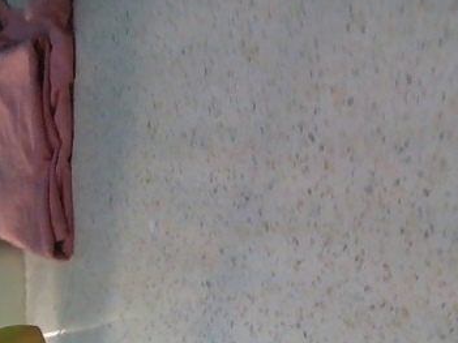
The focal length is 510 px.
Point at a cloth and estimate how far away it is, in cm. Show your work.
Pixel: (17, 85)
Edges: (15, 9), (15, 244)
Apparent size = 244 − 9 = 235 px
Actual size ≈ 23.7 cm
Distance = focal length × actual size / apparent size = 510 × 23.7 / 235 = 51.4 cm
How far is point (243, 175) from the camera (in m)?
0.278
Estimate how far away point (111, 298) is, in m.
0.408
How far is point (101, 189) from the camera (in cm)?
41.2
